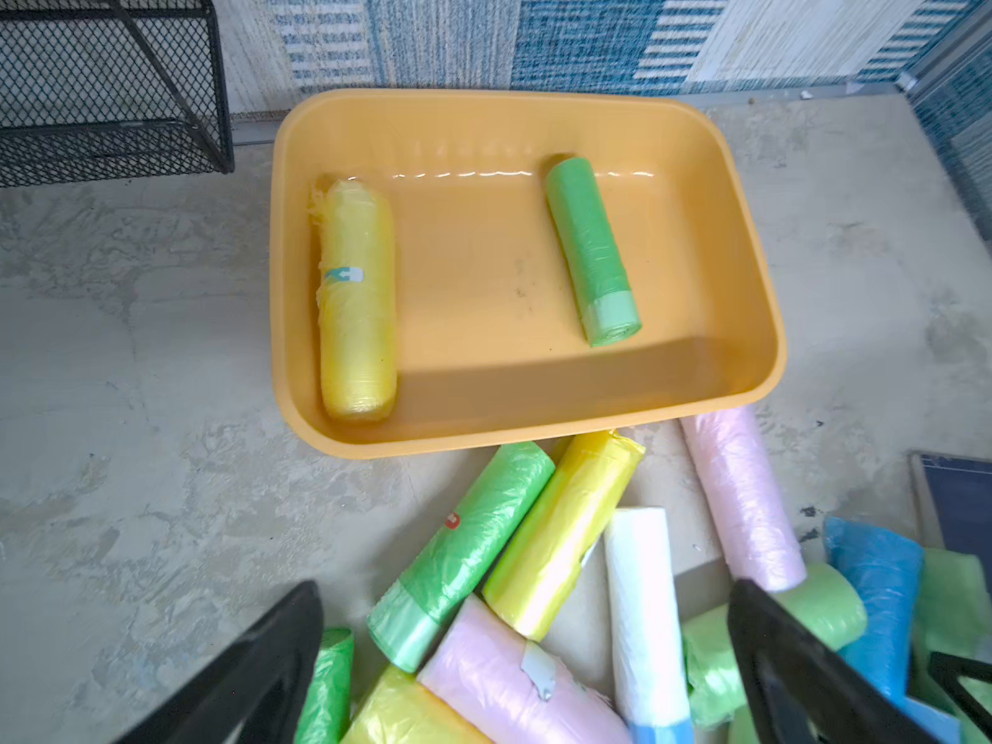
**Question:** Suppose the light green roll @ (822, 602) is rotated so it points at the yellow roll @ (532, 580). Does it then point right or left in the camera's view?
**Answer:** left

**Question:** Between the claim that the yellow roll @ (532, 580) is further left than the light green roll @ (822, 602) and the claim that the light green roll @ (822, 602) is further left than the yellow roll @ (532, 580), which is correct, the first claim or the second claim?
**Answer:** the first claim

